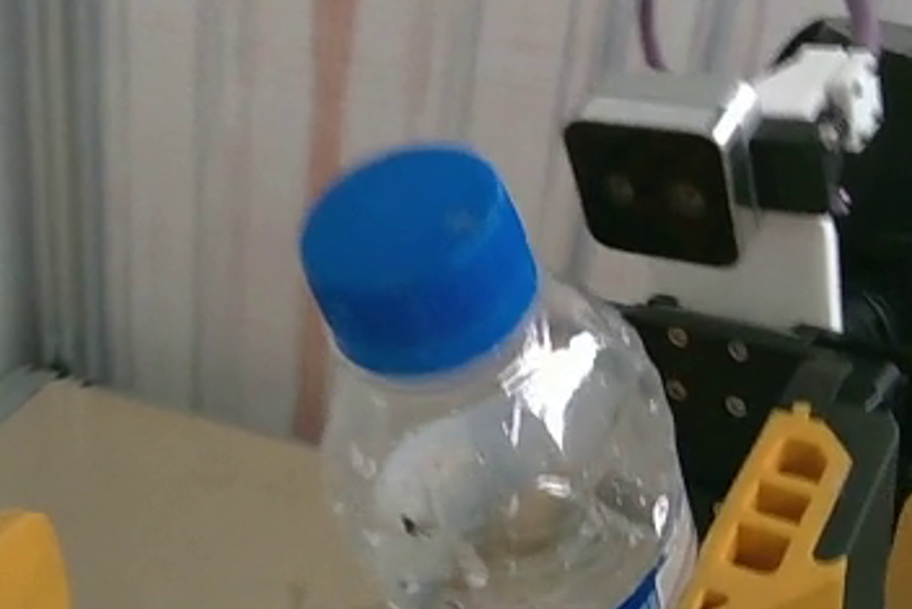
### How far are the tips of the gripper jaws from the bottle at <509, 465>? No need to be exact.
5 cm.

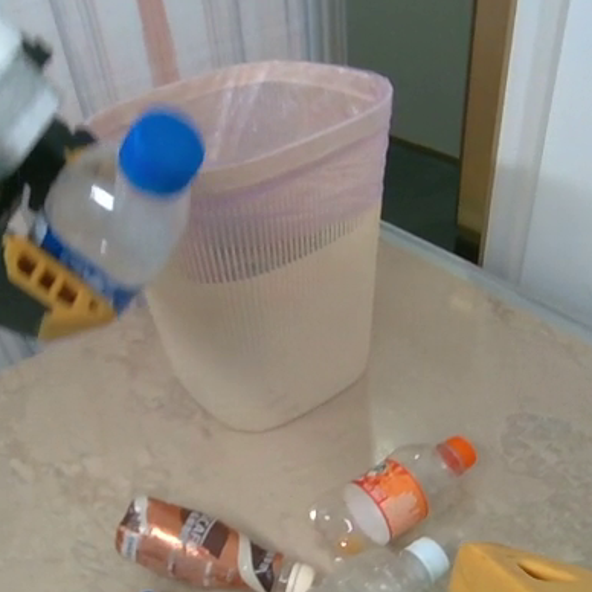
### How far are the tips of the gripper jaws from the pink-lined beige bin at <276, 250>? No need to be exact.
42 cm.

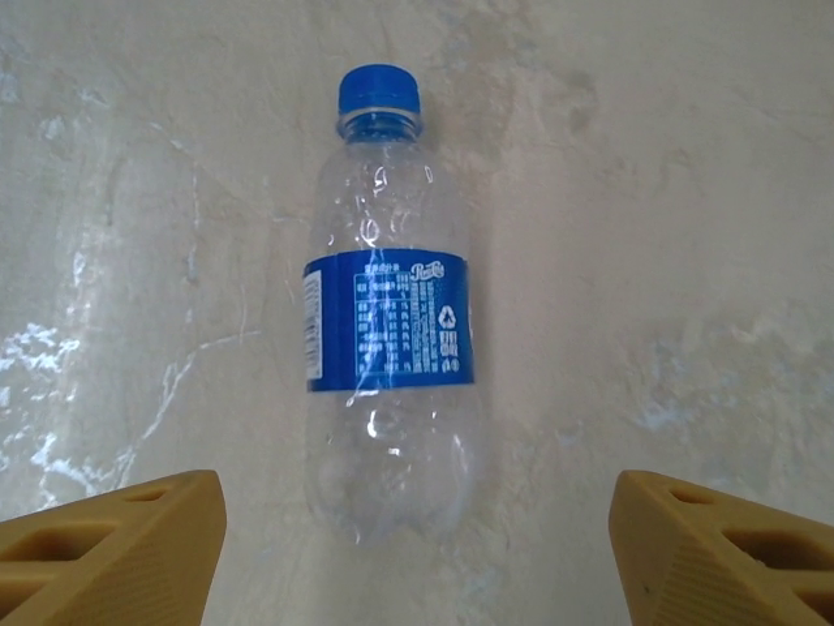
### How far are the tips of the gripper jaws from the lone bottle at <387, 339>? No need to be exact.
6 cm.

